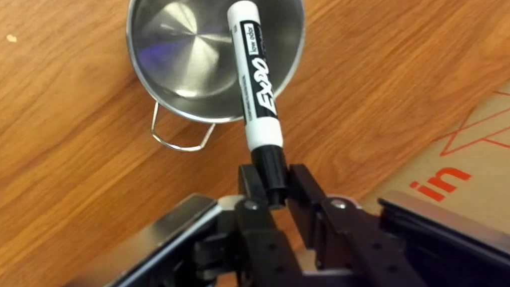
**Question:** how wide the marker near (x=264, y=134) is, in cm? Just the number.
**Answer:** 1.5

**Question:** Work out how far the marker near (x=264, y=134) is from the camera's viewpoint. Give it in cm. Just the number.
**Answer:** 17.2

